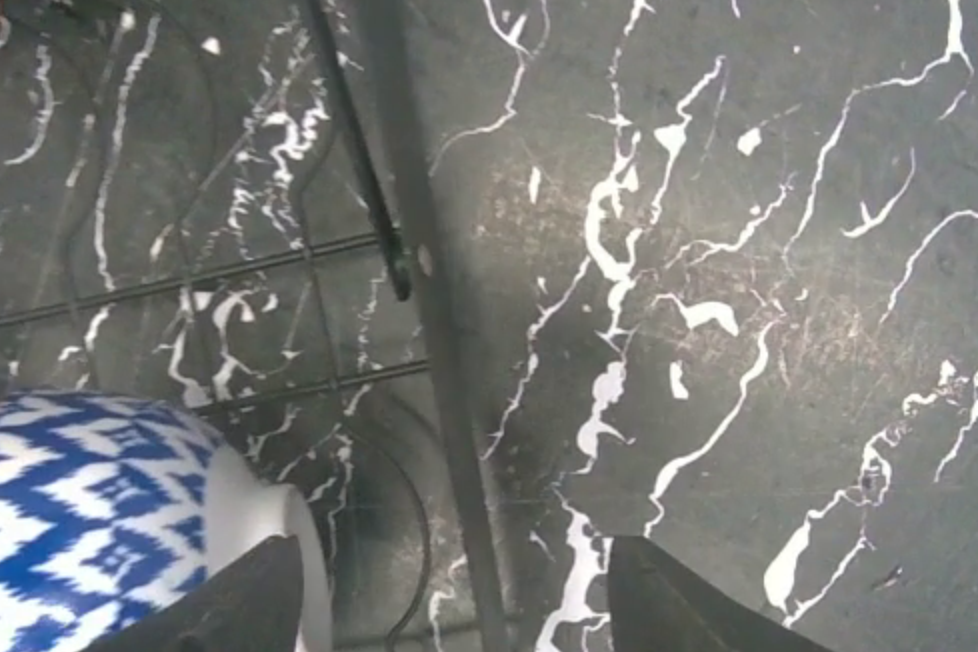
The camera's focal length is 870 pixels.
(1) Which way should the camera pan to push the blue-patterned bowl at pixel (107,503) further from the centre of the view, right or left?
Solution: right
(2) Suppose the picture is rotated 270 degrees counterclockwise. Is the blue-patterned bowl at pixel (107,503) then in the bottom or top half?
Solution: top
